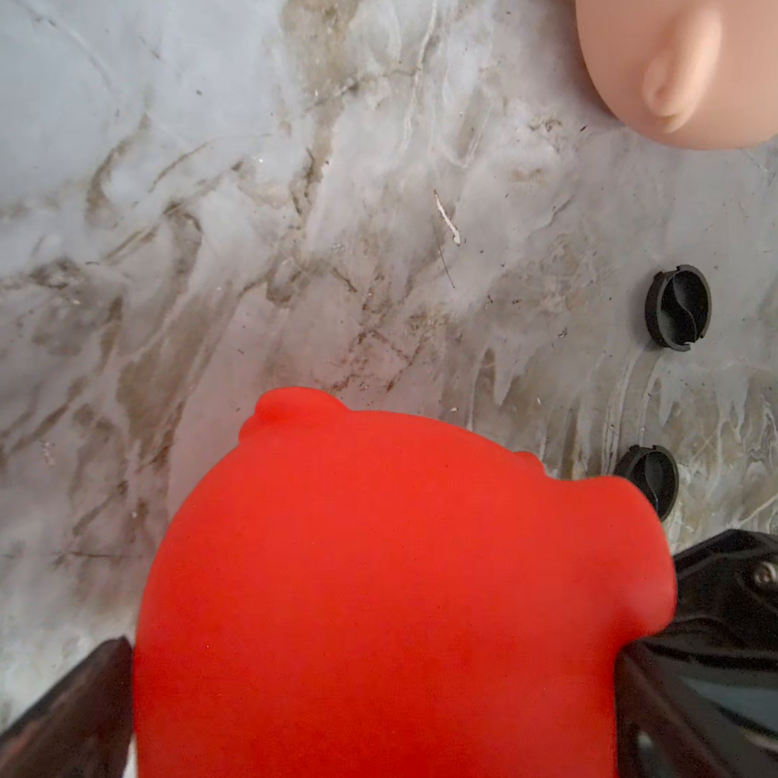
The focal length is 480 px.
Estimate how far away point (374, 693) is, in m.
0.073
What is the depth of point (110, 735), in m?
0.086
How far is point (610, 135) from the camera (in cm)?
19.9
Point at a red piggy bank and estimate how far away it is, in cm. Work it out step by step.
Position in the image: (396, 599)
Endpoints: (145, 593), (675, 593)
Size in the image = 675 - 145 = 530 px
Real size ~ 9.1 cm
Depth = focal length * real size / size in the image = 480 * 9.1 / 530 = 8.2 cm
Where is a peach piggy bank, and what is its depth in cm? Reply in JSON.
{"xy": [732, 40], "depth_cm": 13.0}
